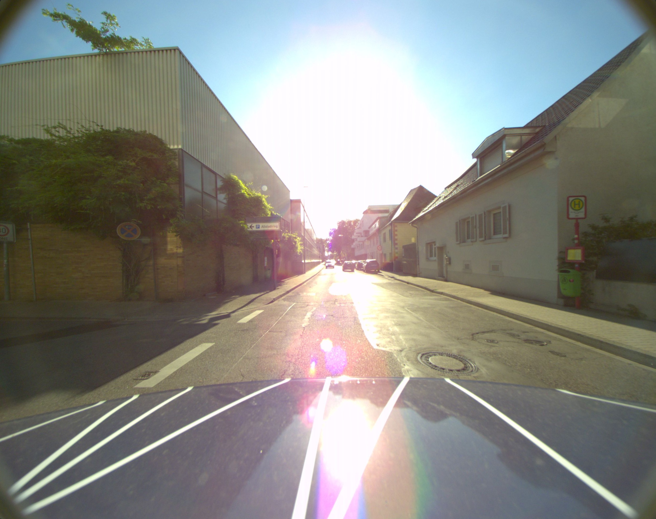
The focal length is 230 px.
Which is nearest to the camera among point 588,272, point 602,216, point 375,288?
point 602,216

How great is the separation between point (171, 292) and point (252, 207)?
6568mm

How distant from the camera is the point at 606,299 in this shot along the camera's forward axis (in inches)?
227

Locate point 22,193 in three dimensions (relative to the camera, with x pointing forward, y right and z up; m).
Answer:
(7.25, -9.66, 2.14)

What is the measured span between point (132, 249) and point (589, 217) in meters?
14.7

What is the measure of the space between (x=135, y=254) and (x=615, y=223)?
50.8ft

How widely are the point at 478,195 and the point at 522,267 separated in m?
4.00

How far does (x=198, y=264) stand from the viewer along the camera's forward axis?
9095mm

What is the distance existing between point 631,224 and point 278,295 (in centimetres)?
1128

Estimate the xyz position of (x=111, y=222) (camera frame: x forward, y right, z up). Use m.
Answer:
(8.12, -7.66, 1.40)

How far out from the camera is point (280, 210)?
20.9m

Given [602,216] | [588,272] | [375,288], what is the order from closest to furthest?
1. [602,216]
2. [588,272]
3. [375,288]

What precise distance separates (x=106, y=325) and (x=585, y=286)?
13.2 meters

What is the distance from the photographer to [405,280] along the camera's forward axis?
15611 millimetres

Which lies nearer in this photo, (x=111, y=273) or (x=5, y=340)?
(x=5, y=340)

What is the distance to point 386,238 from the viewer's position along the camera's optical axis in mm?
31747

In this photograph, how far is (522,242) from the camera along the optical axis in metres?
7.98

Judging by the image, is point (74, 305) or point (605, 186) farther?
point (74, 305)

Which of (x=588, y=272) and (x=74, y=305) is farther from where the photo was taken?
(x=74, y=305)

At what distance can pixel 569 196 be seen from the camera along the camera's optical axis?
6679 mm

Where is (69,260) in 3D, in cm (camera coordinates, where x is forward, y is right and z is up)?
(840, -946, 5)

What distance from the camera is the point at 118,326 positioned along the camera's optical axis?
630 cm

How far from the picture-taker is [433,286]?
39.8 ft
